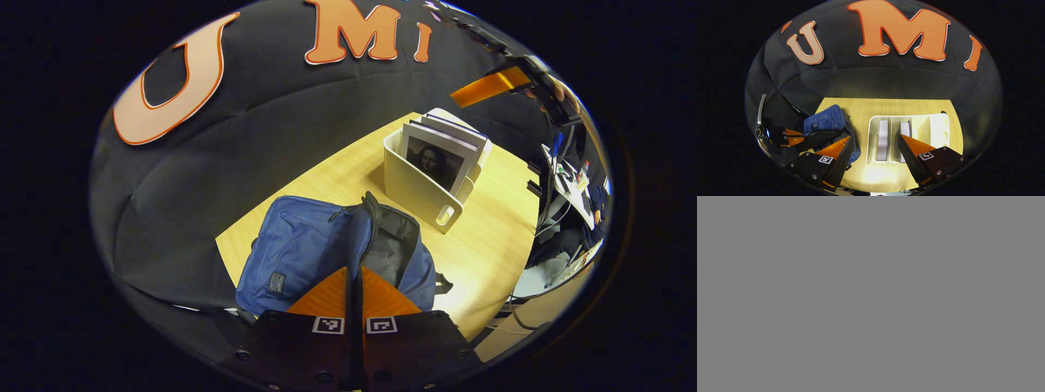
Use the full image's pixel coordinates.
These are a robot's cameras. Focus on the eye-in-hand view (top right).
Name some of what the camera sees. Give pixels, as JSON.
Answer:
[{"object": "white plastic bookshelf", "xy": [871, 141]}]

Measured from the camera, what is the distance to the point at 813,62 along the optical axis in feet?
1.127

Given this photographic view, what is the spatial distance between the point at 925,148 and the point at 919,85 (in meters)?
0.427

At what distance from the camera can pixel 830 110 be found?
477mm

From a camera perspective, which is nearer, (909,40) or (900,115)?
(909,40)

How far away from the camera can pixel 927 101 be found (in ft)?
1.813

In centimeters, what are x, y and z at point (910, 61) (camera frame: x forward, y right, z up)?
(29.8, 15.7, 17.7)

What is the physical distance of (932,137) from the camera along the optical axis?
25.4 cm

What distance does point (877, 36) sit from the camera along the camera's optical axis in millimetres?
213

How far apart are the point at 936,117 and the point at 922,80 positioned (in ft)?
0.722

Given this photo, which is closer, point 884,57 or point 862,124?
point 884,57

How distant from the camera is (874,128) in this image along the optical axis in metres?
0.393

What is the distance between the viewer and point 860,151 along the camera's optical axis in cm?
39.2

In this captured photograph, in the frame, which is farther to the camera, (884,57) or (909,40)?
(884,57)

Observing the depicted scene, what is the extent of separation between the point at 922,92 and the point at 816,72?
0.657 metres

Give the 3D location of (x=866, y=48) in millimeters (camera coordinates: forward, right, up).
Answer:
(267, -18, 214)

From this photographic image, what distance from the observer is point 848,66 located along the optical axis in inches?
14.62
